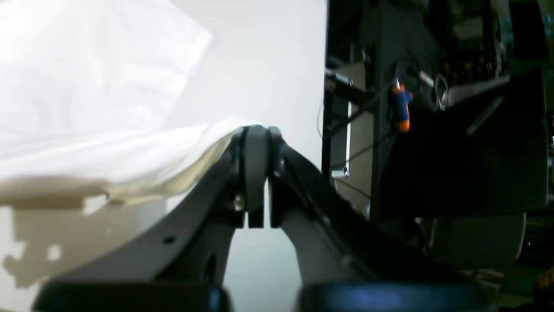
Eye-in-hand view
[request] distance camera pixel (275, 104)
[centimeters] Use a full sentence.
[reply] Measured from the camera, pixel (275, 104) is 35.8 centimeters away.
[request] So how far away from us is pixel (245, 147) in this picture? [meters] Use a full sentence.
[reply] The estimated depth of pixel (245, 147) from the camera is 0.096 meters.
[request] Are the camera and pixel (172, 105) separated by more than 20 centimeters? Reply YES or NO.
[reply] YES.
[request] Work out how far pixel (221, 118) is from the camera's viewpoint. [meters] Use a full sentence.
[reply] The range from the camera to pixel (221, 118) is 0.303 meters.
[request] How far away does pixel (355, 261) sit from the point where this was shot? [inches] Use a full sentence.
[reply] The camera sees pixel (355, 261) at a depth of 2.0 inches.
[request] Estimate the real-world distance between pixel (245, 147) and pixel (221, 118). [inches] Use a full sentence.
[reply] The distance from pixel (245, 147) to pixel (221, 118) is 8.6 inches.
